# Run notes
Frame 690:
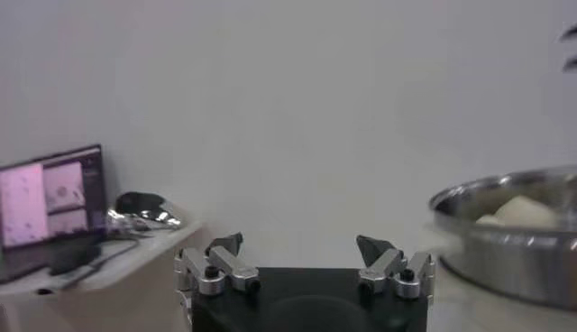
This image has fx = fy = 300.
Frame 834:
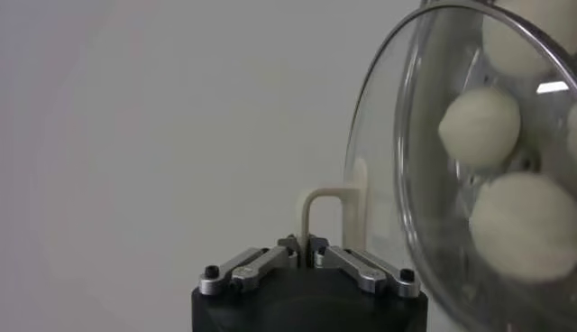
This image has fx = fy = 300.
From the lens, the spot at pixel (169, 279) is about 23.1 inches away.
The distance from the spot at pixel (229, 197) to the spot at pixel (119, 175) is 8.6 inches.
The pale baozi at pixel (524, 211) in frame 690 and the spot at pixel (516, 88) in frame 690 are 14.2 inches apart.
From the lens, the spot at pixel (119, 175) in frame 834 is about 22.5 inches away.
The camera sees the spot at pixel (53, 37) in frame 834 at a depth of 21.6 inches.
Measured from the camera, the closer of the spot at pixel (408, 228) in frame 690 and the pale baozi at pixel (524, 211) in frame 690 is the pale baozi at pixel (524, 211) in frame 690.
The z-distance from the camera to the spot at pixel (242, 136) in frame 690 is 30.6 inches.
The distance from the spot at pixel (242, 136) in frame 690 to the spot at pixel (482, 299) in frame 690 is 24.1 inches.
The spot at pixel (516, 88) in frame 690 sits 25.3 inches from the camera.
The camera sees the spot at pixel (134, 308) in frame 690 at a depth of 34.4 inches.
